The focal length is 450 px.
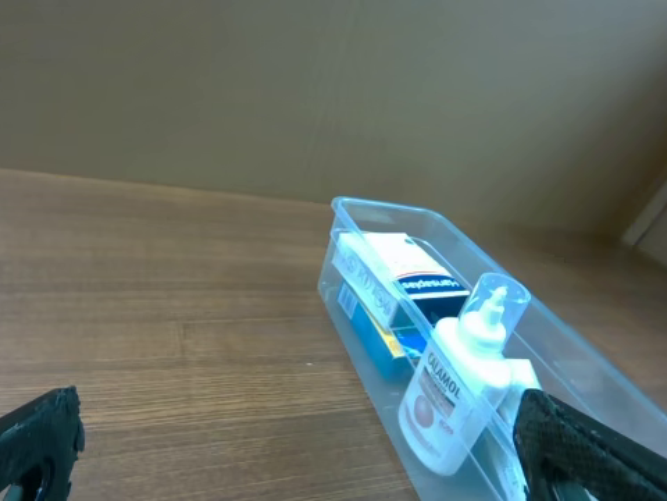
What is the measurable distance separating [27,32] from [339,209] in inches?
14.39

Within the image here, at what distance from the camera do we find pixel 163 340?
1.135 ft

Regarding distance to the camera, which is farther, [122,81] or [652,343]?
[652,343]

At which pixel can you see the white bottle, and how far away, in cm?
(450,393), 27.7 cm

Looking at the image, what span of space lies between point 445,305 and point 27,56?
48.4 centimetres

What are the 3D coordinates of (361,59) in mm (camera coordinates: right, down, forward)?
(35, -244, 578)

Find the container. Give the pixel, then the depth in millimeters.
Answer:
(578, 365), 332 millimeters

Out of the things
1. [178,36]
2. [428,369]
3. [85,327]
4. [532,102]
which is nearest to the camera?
[428,369]

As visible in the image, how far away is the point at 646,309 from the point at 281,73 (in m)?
0.623

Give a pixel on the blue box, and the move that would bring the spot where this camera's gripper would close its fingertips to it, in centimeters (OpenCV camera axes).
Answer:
(413,283), offset (7.4, -0.7, 28.9)

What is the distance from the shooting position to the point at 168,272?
0.423 metres

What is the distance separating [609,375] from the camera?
31.0 cm

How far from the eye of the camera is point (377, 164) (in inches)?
26.66

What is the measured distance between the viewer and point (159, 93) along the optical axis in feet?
1.681

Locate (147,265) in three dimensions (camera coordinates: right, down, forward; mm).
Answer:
(-179, 14, 422)

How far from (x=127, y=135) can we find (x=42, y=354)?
312 mm

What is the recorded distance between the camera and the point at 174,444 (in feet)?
0.894

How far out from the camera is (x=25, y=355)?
293 millimetres

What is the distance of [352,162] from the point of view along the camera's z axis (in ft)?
2.164

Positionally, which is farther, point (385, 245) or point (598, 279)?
point (598, 279)
